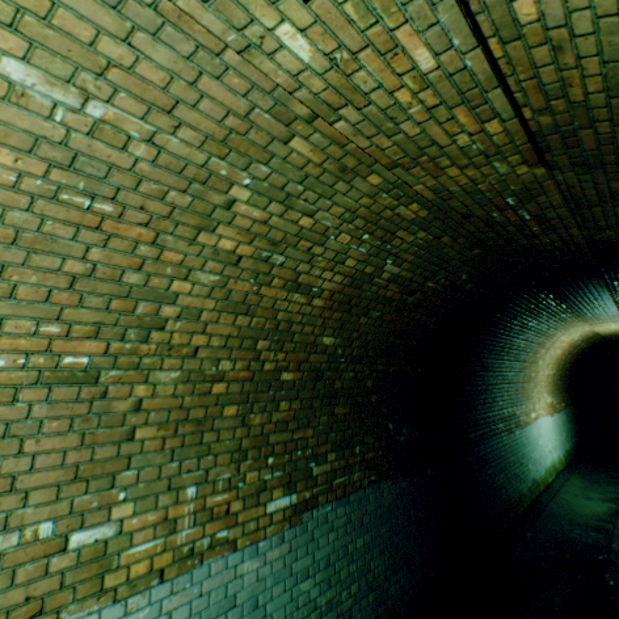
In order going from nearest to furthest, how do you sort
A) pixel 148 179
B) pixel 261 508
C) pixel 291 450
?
1. pixel 148 179
2. pixel 261 508
3. pixel 291 450

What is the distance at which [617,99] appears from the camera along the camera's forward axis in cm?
197

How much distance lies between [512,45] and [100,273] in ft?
7.91

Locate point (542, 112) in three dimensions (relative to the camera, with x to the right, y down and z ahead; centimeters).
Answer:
(134, -114, 222)

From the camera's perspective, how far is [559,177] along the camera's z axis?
119 inches

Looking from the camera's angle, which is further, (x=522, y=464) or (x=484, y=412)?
(x=522, y=464)

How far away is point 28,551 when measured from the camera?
250 centimetres

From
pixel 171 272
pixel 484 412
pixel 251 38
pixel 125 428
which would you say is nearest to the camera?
pixel 251 38

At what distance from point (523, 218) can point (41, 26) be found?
348cm

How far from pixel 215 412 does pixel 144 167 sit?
6.47 feet

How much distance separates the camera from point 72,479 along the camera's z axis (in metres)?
2.67

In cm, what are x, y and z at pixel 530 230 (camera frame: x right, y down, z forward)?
(211, -76, 378)

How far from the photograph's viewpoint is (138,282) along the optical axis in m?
2.62

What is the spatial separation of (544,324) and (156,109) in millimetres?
9745

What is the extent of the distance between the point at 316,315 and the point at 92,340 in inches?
73.8

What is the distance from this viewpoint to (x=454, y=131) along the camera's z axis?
2232mm

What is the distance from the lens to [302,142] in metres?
2.38

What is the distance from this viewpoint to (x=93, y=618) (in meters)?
2.71

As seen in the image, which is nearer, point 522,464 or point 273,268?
point 273,268

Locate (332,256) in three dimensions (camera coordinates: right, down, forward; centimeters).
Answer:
(20, -46, 350)

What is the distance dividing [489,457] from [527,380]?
155 inches

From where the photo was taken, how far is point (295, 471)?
411 cm
